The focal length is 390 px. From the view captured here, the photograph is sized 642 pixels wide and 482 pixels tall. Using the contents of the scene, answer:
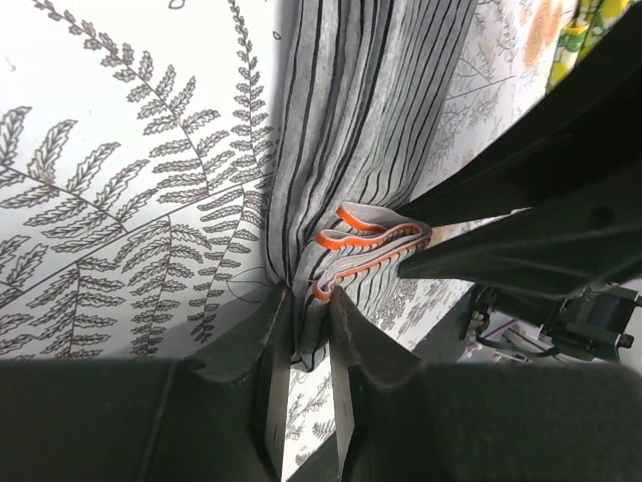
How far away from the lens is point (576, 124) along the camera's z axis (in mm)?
145

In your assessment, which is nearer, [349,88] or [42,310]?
[42,310]

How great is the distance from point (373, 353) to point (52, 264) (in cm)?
7.2

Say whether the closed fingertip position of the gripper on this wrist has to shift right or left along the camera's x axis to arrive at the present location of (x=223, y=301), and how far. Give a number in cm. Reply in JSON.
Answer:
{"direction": "left", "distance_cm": 2.9}

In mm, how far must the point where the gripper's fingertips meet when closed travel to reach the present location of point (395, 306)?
125

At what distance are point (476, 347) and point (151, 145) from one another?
56.1 centimetres

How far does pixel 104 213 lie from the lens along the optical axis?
9.0 cm

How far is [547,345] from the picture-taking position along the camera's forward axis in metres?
0.47

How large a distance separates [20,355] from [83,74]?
63mm

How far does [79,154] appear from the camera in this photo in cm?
8.2

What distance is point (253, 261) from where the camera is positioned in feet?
0.45

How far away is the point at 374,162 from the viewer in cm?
15.0

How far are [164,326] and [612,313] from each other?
462 millimetres

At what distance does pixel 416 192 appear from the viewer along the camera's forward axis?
0.722 feet

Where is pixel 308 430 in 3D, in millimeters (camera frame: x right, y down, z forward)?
(-3, 106, 223)

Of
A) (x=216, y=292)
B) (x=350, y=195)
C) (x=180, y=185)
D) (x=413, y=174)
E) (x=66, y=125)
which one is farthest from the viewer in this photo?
(x=413, y=174)

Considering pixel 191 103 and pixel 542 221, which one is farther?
pixel 542 221

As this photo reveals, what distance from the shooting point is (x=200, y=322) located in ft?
0.41

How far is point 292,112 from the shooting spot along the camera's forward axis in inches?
4.73

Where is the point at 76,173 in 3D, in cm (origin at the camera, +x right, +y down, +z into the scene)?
(-5.0, -1.5, 8.3)

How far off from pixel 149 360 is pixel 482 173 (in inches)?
6.41

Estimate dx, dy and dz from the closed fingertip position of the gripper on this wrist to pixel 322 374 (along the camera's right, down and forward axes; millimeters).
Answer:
(6, 51, 60)

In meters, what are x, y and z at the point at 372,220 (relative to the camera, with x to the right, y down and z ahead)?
(0.024, -0.010, 0.159)

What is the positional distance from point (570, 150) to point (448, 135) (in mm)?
77

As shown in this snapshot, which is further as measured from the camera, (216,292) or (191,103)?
(216,292)

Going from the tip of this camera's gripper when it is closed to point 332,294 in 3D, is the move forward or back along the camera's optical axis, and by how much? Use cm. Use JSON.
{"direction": "back", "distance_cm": 1.8}

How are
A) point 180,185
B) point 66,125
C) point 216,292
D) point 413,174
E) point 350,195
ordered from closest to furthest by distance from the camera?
point 66,125 < point 180,185 < point 216,292 < point 350,195 < point 413,174
